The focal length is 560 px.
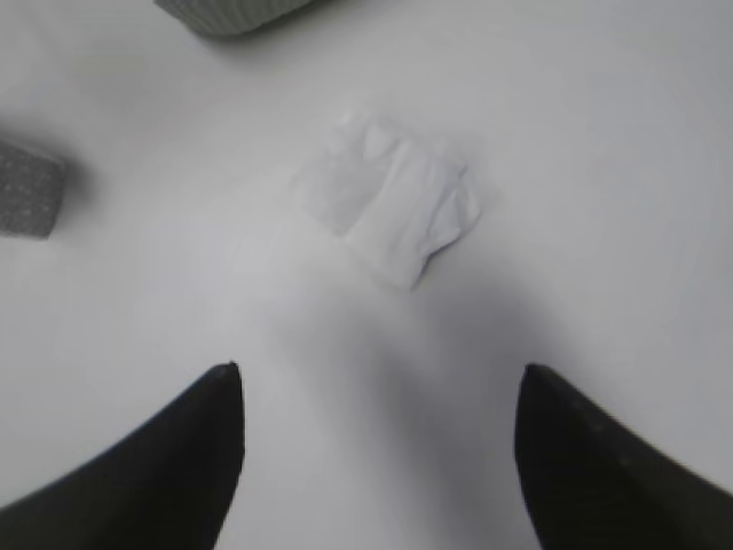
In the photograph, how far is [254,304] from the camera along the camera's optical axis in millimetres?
287

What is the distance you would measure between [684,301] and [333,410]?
190 millimetres

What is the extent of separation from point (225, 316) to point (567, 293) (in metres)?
0.177

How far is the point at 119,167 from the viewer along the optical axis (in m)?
0.287

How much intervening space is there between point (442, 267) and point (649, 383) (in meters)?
0.122

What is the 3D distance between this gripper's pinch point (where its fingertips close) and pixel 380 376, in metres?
0.170

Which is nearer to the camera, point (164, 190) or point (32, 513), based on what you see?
point (32, 513)

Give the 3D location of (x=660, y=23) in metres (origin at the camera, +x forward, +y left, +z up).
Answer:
(0.298, -0.152, 0.123)

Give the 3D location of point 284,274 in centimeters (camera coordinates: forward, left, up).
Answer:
(28.8, 4.4, -0.8)

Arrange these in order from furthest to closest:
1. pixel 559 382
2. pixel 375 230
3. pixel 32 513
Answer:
pixel 375 230, pixel 559 382, pixel 32 513

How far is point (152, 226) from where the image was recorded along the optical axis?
286 millimetres

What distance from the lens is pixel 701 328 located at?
294mm

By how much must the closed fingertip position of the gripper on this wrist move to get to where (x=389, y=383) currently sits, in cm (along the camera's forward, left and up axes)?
(16.8, -0.8, -3.2)

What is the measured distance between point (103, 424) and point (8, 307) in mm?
75

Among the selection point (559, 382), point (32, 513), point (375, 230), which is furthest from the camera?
point (375, 230)

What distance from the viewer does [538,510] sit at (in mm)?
107

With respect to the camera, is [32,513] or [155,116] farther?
[155,116]

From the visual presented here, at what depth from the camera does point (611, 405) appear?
292 mm

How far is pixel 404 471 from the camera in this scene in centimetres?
28.7

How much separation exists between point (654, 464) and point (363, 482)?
0.227m

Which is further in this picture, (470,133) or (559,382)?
(470,133)

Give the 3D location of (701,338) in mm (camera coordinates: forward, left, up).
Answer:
(294, -172, -42)

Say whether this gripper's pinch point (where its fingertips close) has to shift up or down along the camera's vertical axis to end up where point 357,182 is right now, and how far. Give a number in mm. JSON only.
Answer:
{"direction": "up", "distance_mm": 69}

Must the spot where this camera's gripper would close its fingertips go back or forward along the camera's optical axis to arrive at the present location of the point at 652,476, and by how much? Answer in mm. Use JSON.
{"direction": "back", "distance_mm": 43}

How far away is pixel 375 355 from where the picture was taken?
0.288 m

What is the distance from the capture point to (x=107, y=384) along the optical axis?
0.930ft

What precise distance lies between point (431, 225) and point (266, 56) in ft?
0.400
